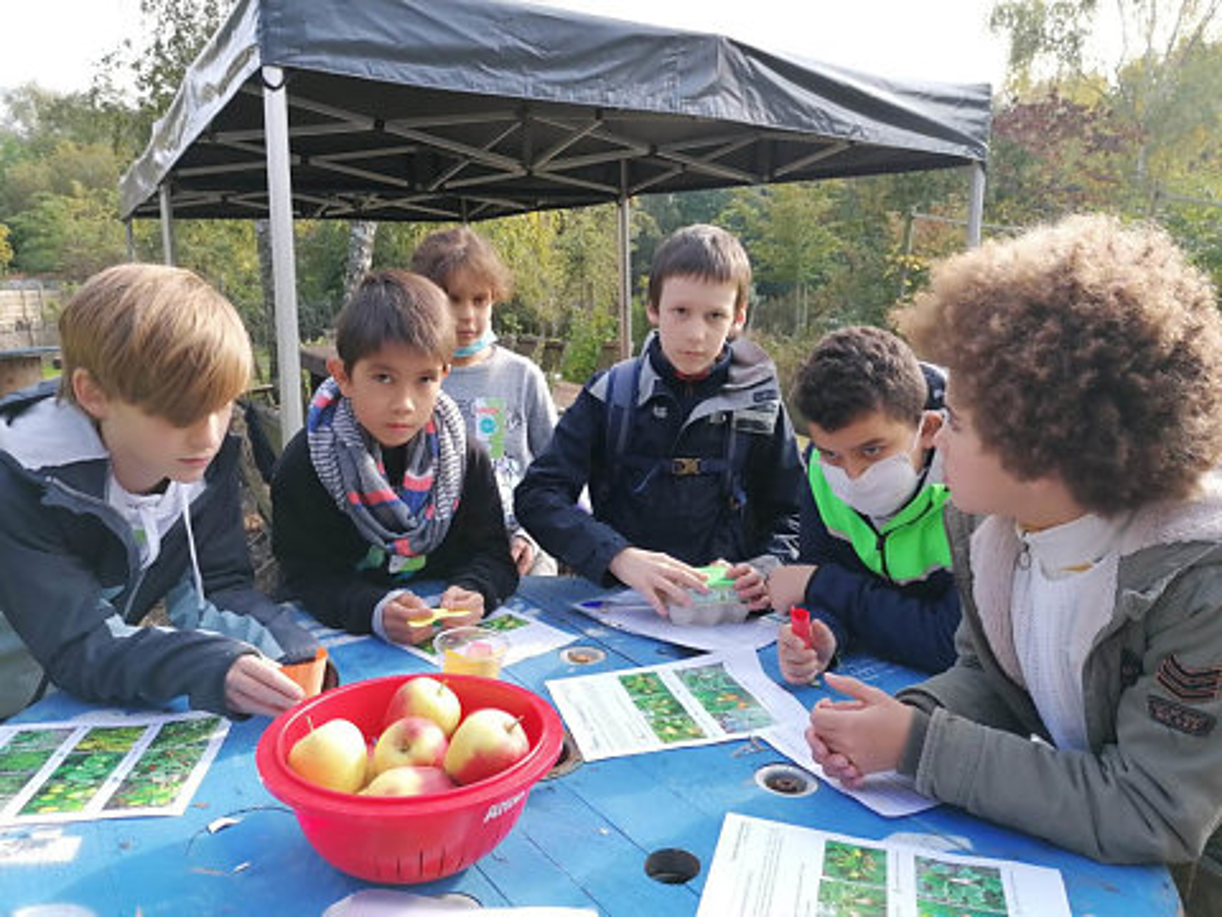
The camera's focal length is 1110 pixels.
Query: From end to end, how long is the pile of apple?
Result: 0.21 metres
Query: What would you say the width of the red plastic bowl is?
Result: 0.24 metres
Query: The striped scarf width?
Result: 0.22 metres
